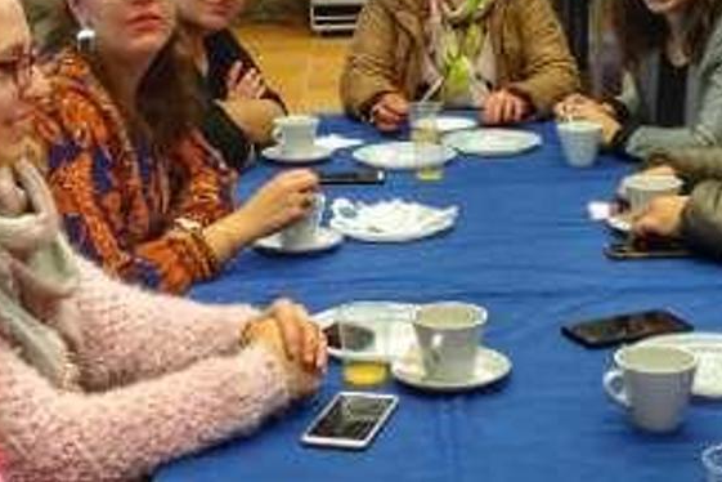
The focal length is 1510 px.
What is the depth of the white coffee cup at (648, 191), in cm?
256.1
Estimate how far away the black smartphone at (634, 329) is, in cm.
203.9
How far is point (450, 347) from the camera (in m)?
1.828
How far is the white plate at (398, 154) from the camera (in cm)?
316.8
